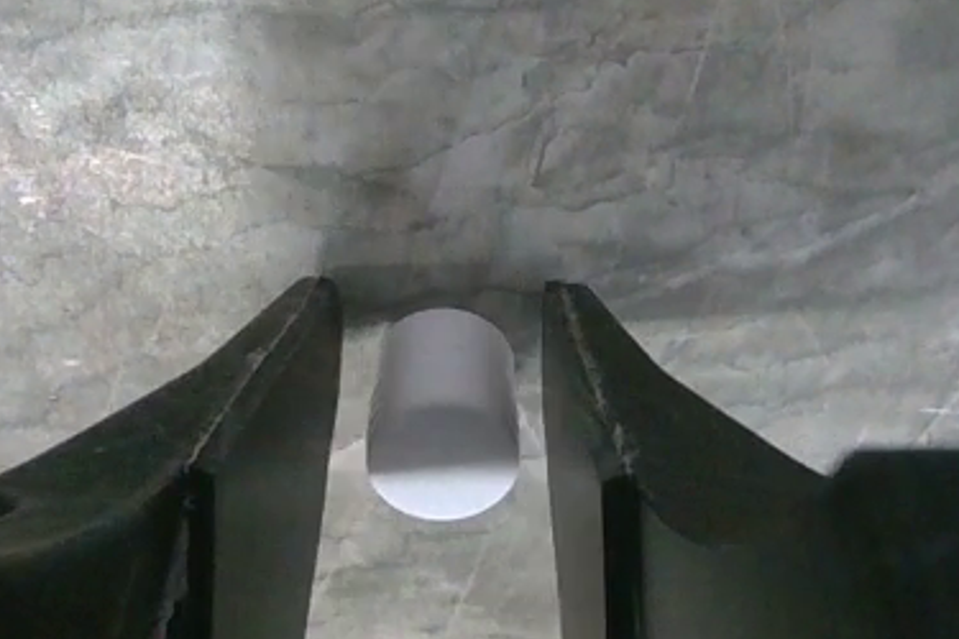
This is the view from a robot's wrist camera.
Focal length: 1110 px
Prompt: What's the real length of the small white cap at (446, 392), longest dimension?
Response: 2.7 cm

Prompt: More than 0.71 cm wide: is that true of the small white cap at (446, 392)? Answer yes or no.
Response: yes

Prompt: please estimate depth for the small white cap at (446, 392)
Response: 13.5 cm

